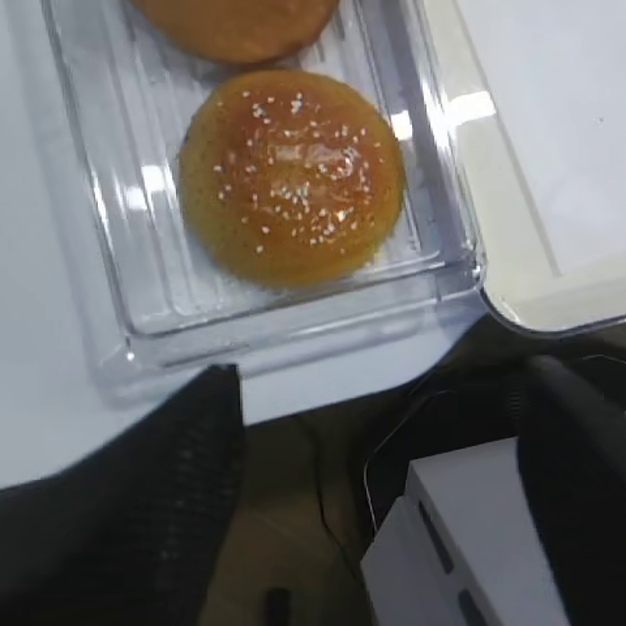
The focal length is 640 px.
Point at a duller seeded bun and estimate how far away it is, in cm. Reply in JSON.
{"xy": [291, 178], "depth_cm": 22.0}
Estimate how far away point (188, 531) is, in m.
0.091
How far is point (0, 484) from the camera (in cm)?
27.6
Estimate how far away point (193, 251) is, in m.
0.280
